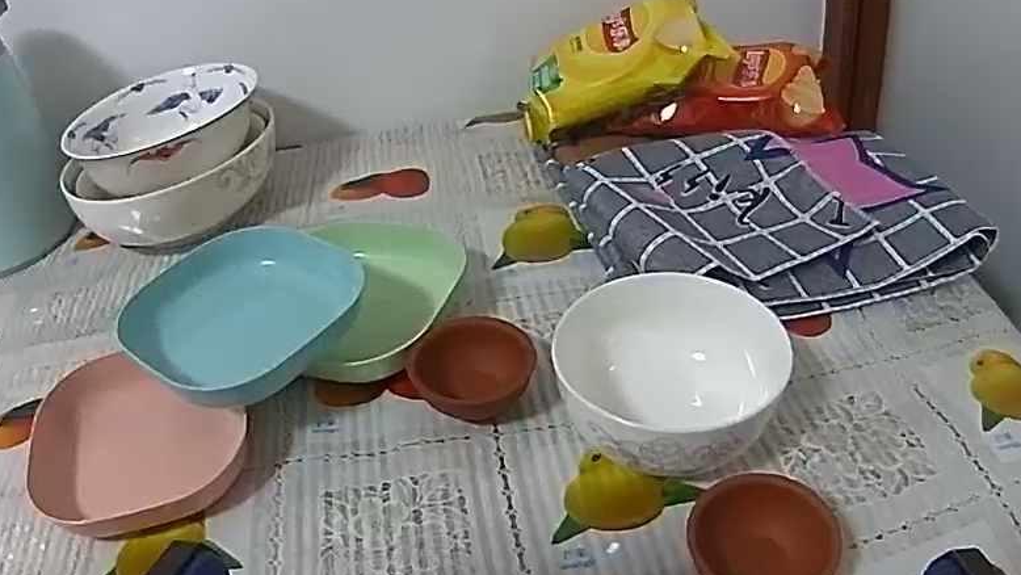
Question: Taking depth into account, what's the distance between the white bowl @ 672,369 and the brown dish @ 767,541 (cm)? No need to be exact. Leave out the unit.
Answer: 12

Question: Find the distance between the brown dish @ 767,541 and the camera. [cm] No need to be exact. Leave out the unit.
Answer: 37

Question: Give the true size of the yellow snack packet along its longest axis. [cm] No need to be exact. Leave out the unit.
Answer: 17

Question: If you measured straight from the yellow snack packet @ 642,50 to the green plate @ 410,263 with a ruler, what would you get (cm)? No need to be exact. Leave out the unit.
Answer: 26

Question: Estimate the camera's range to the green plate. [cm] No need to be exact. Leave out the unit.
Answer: 56

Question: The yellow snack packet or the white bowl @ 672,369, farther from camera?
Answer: yellow snack packet

